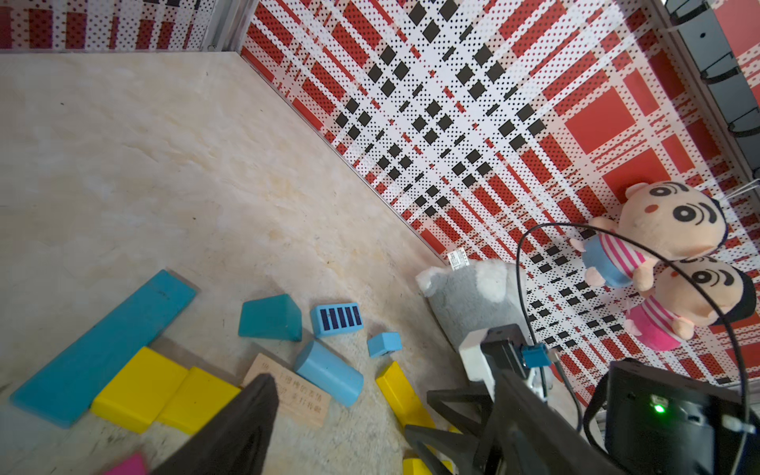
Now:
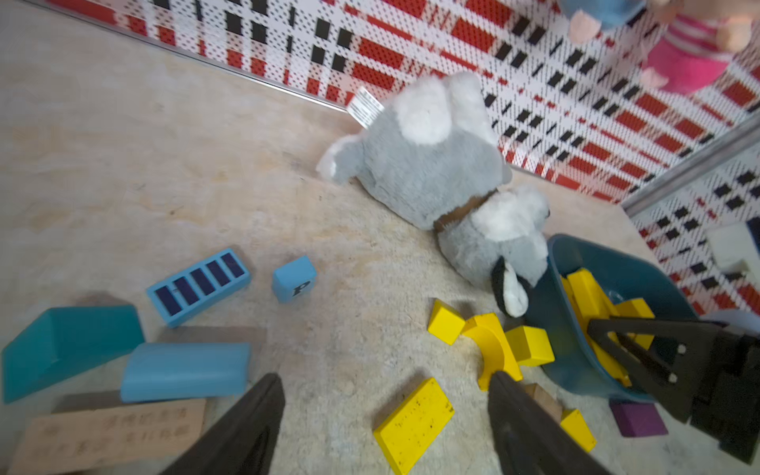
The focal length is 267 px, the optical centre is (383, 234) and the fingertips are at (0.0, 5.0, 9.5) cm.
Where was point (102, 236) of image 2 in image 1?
[295, 258]
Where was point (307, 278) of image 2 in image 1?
[397, 349]
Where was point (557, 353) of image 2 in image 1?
out of view
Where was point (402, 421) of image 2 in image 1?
out of view
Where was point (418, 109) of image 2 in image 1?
[490, 277]
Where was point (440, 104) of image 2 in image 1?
[503, 280]
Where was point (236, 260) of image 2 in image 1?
[359, 313]
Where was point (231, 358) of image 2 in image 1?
[355, 378]
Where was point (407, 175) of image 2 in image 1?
[470, 312]
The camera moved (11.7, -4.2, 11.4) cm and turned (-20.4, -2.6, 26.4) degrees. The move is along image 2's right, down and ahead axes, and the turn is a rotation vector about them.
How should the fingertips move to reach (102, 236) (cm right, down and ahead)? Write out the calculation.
In image 1: (295, 258)
Lens distortion: small
Corrected for the turn = (295, 258) rotated by (20.4, 2.6, -26.4) degrees = (305, 199)
Disparity in x = 305 - 102 = 203 px
Pixels from centre = 305 - 383 = -78 px
Depth = (focal length * move right - pixels from centre * move ahead) / disparity = (267 * 11.7 - (-78) * 11.4) / 203 = (3123.9 - (-889.2)) / 203 = 4013.1 / 203 = 19.8 cm
Right of the camera: about -21.0 cm
Down from the camera: about 0.1 cm
Offset = (right, down, depth) - fingertips = (-21.0, 0.1, 19.8) - (0.0, 5.0, 9.5) = (-21.0, -4.9, 10.3) cm
Between the fingers? no
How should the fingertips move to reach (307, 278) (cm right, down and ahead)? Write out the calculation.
In image 1: (397, 349)
Lens distortion: small
Corrected for the turn = (397, 349) rotated by (20.4, 2.6, -26.4) degrees = (433, 232)
Disparity in x = 433 - 307 = 126 px
Pixels from centre = 433 - 383 = 50 px
Depth = (focal length * move right - pixels from centre * move ahead) / disparity = (267 * 11.7 - 50 * 11.4) / 126 = (3123.9 - 570) / 126 = 2553.9 / 126 = 20.3 cm
Right of the camera: about -5.8 cm
Down from the camera: about 3.1 cm
Offset = (right, down, depth) - fingertips = (-5.8, 3.1, 20.3) - (0.0, 5.0, 9.5) = (-5.8, -1.9, 10.8) cm
Between the fingers? no
